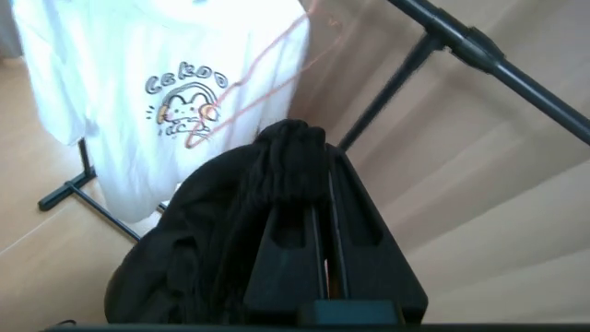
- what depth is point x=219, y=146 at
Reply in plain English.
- 77 cm from the camera.
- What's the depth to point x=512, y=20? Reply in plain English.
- Point x=512, y=20 sits about 48 cm away.
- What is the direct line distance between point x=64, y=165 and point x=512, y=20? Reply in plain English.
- Roughly 155 cm in a straight line.
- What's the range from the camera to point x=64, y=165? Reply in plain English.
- The depth is 126 cm.
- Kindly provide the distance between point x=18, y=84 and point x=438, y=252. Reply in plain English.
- Approximately 186 cm.
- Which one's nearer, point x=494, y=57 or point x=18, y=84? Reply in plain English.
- Point x=494, y=57 is closest.
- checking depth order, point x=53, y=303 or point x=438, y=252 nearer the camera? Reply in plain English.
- Point x=438, y=252 is in front.
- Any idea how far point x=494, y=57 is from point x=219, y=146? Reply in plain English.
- About 61 cm.
